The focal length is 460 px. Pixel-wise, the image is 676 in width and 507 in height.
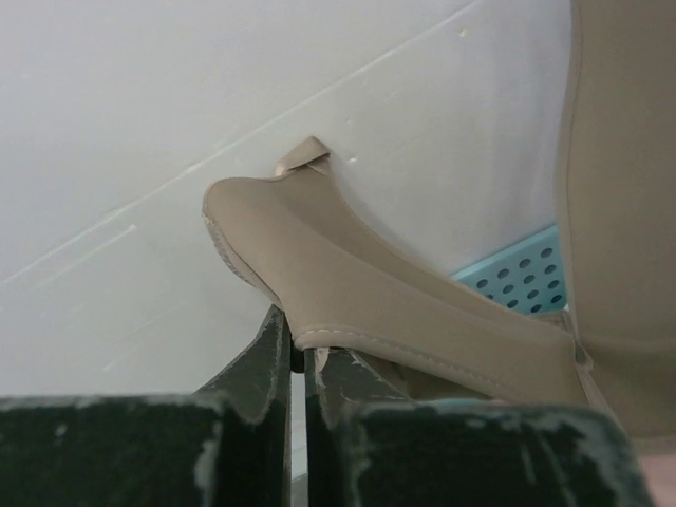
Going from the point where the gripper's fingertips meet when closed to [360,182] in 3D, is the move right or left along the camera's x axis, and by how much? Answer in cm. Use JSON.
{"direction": "right", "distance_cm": 2.4}

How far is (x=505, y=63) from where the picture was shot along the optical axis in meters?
0.226

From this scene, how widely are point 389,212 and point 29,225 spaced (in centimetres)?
18.6

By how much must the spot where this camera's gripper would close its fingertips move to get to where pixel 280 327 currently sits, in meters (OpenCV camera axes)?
(-0.002, 0.000, -0.034)

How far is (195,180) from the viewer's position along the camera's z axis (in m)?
0.220

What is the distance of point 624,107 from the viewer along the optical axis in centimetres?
22.4

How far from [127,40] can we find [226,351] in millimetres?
189

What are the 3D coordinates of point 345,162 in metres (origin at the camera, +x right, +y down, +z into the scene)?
(0.004, -0.047, 0.235)

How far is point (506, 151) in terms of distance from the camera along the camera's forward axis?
0.838 ft

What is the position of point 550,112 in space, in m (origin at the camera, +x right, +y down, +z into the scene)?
(0.112, -0.074, 0.248)

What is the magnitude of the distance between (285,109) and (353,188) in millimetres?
57

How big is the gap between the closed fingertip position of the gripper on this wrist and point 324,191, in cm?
9.6

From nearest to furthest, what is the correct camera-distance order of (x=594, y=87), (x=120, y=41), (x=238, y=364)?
(x=238, y=364) < (x=120, y=41) < (x=594, y=87)

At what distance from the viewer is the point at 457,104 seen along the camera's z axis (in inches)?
9.13

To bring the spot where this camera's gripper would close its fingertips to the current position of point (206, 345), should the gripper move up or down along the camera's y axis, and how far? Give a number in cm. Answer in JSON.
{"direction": "down", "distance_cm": 4.0}

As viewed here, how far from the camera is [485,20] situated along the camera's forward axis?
0.692 ft

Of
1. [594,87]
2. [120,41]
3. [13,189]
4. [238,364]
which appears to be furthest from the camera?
[594,87]

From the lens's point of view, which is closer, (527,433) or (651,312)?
(527,433)

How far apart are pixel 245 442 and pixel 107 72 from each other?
0.190 m

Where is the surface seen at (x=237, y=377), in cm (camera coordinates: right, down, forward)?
(-1.9, 2.3, 8.5)

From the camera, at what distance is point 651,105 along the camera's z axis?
0.723ft

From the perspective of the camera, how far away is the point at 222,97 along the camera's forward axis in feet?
0.657

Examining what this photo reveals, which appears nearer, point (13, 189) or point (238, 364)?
point (238, 364)

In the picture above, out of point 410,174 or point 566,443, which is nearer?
point 566,443

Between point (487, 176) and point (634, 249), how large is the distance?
0.080 metres

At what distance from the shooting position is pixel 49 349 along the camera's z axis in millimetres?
256

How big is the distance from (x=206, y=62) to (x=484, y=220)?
0.590 ft
